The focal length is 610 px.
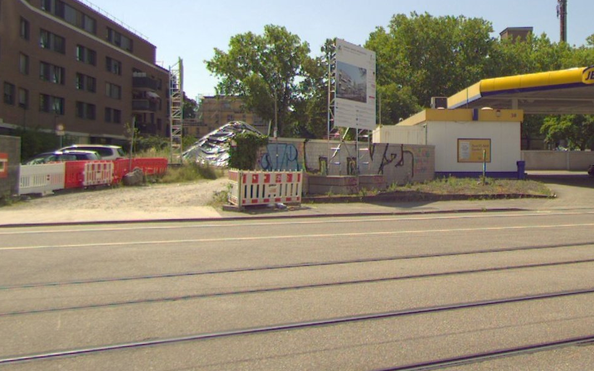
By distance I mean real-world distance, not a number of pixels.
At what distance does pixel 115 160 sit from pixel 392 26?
51779 mm

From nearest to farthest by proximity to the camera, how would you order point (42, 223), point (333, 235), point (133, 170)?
1. point (333, 235)
2. point (42, 223)
3. point (133, 170)

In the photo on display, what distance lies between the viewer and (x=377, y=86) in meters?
58.5

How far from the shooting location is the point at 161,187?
23982 millimetres

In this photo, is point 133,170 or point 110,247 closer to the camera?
point 110,247

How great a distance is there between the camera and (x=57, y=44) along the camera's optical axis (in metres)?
64.8

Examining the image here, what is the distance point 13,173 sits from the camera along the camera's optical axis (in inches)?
857

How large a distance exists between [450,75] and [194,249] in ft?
206

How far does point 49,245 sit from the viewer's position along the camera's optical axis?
1044 centimetres

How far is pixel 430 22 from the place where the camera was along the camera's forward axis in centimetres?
7128

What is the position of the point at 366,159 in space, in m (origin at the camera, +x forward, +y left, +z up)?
(23.58, -2.74, 0.96)

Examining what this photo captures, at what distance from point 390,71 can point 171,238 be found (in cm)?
6092

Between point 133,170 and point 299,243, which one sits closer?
point 299,243

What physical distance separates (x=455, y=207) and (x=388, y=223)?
5701 mm

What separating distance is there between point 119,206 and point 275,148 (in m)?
5.42

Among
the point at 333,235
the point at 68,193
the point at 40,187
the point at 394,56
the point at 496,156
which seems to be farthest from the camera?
the point at 394,56

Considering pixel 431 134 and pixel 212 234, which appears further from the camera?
pixel 431 134

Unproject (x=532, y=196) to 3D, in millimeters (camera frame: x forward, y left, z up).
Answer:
(21100, -8533, -413)

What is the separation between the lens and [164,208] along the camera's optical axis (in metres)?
17.4

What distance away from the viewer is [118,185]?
2521 centimetres

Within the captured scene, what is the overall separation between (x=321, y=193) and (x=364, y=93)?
5.15m

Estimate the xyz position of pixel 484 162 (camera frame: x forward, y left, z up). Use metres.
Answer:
(31.33, -9.97, 1.16)

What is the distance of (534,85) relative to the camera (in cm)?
2988
